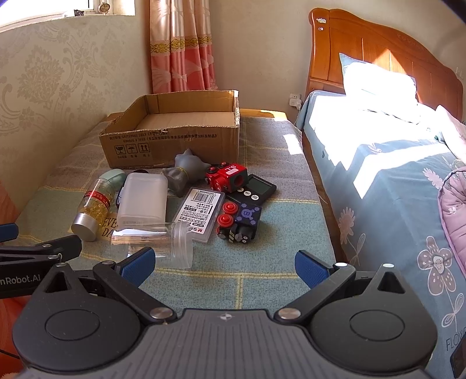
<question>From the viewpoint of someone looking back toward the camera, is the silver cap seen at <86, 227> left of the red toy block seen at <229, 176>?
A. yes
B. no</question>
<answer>B</answer>
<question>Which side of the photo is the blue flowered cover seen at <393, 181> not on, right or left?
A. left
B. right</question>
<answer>A</answer>
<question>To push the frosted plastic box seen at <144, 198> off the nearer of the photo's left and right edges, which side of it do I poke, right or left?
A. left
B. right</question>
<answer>B</answer>
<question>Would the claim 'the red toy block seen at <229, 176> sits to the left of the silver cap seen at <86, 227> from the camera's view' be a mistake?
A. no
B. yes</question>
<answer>B</answer>
